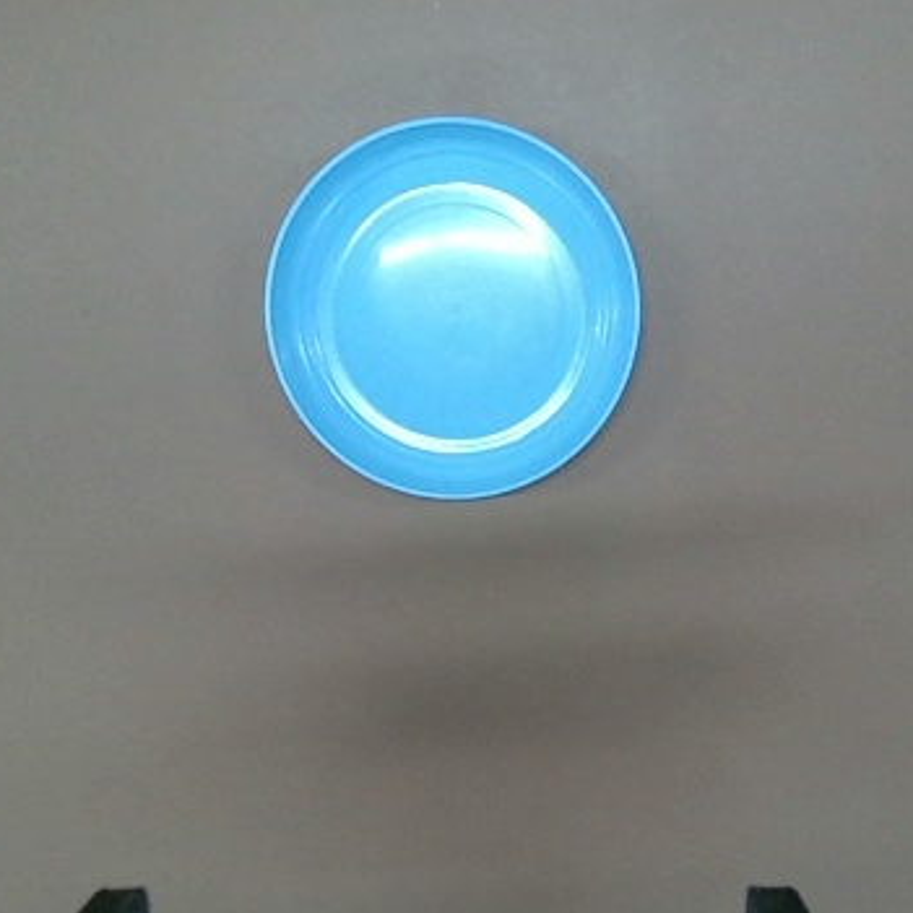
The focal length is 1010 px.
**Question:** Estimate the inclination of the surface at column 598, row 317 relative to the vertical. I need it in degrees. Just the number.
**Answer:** 68

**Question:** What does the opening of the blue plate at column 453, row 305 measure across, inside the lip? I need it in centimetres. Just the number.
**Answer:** 18.5

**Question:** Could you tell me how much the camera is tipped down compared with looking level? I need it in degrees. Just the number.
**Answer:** 81

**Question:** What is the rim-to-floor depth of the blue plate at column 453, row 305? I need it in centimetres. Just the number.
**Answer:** 1.7

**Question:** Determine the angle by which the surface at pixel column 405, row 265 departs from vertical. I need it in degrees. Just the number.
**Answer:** 89

